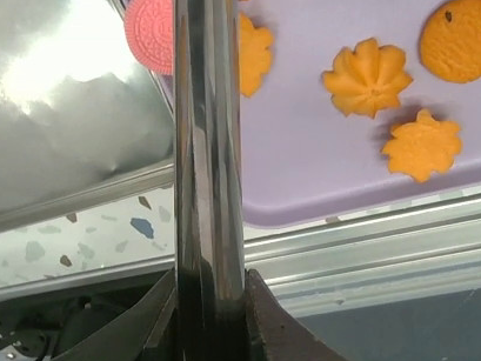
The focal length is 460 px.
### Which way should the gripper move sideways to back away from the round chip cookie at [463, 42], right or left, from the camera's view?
left

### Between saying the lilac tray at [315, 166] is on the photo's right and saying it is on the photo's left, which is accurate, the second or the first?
the first

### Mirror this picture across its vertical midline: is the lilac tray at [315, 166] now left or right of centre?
left

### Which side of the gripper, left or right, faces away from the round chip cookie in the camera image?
left

